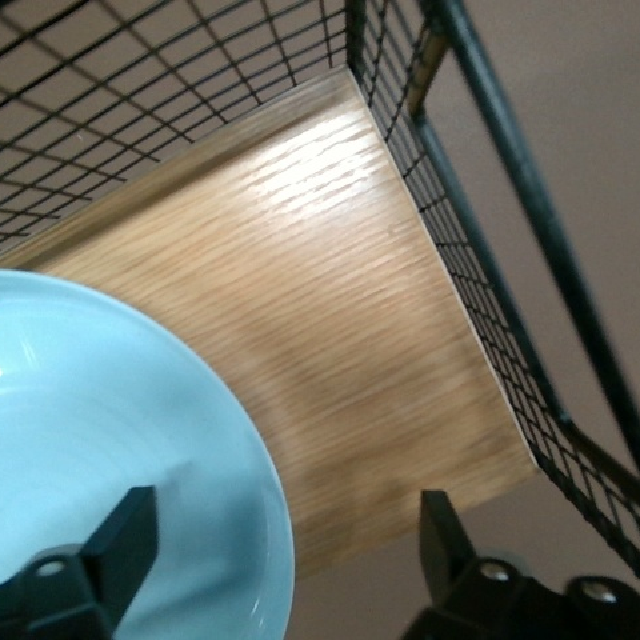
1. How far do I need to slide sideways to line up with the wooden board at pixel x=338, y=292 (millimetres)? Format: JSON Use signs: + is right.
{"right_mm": 14}
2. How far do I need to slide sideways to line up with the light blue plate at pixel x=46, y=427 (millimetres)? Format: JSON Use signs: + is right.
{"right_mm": -84}
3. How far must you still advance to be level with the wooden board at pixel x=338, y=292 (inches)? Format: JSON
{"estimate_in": 0.6}
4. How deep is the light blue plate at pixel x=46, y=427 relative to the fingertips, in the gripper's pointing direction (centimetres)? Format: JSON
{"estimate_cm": 1.2}
